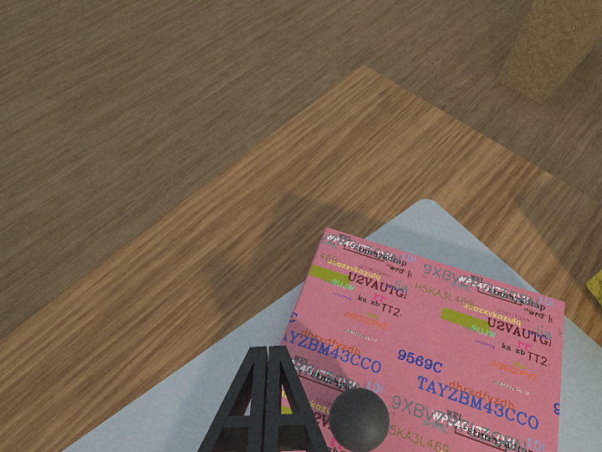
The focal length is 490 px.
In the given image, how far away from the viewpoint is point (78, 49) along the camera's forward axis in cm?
154.2

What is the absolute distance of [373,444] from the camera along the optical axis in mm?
227

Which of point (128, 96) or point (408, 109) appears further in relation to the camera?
point (128, 96)

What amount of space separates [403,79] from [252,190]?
130.2 centimetres

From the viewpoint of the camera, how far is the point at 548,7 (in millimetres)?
1297

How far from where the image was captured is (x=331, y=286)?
0.29 meters

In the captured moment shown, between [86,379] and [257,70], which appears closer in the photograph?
[86,379]

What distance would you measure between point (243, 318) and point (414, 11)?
1.71m

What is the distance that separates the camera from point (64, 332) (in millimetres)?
290

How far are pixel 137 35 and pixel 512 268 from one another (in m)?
1.58

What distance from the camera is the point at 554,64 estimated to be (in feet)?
4.53

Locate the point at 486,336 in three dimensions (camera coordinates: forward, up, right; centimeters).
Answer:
(28.1, -6.3, 10.7)

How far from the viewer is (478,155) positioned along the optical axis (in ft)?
1.25

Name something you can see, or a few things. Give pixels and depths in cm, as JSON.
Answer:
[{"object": "book", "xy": [427, 350], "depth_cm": 27.5}, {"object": "ball", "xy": [359, 419], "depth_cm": 22.5}]

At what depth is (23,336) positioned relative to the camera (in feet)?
0.94

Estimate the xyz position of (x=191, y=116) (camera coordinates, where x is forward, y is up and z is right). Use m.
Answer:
(1.401, 0.314, -0.314)

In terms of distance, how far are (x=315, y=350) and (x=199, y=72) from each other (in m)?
1.39

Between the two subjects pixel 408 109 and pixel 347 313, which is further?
pixel 408 109
